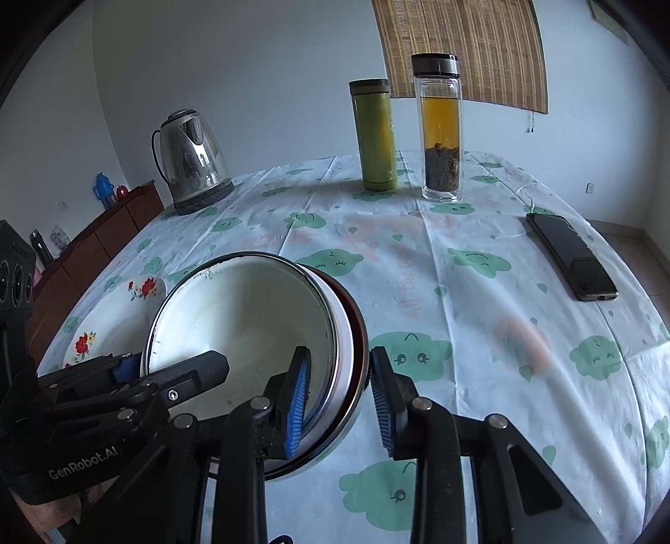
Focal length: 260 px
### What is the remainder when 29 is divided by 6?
The remainder is 5.

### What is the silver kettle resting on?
The cloud-patterned tablecloth

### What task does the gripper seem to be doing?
It seems to be picking up or placing a bowl in a stack on the table.

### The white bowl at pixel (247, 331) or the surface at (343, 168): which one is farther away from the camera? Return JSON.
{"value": "surface at (343, 168)"}

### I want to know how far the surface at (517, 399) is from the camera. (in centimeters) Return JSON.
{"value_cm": 13}

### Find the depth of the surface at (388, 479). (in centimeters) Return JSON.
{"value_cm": 11}

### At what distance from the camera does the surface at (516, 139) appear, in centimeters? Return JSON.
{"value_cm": 123}

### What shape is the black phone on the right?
A flat rectangle with rounded corners

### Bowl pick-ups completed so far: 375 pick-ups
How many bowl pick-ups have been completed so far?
So far, 375 pick-ups have been completed.

